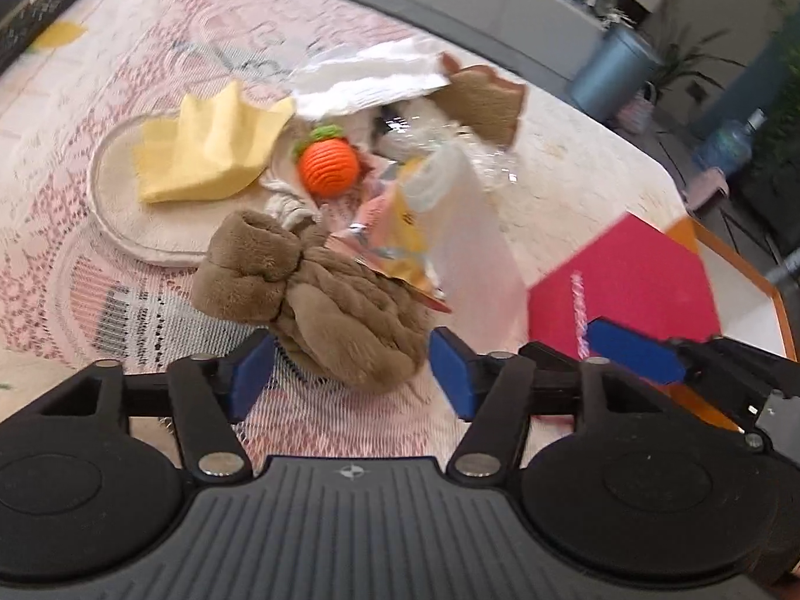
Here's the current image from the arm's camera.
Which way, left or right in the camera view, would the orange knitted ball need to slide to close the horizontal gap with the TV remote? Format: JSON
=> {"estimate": "left"}
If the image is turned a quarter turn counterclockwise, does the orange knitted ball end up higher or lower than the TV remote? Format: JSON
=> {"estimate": "higher"}
